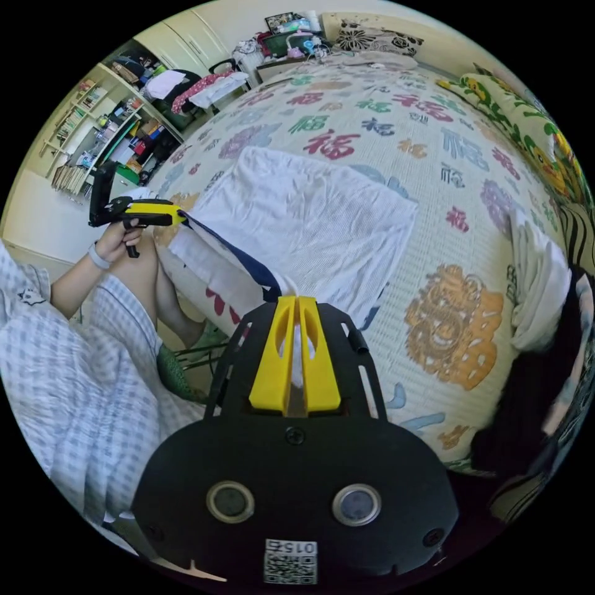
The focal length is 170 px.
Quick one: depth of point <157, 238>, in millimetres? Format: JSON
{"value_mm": 405}
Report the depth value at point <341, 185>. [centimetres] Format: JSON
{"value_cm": 26.0}
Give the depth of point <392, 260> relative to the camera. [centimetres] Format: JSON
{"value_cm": 22.5}
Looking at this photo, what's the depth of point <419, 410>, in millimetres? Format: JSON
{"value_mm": 181}
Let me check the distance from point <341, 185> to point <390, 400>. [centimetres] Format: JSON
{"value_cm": 34.7}
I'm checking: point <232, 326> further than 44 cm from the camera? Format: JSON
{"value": false}
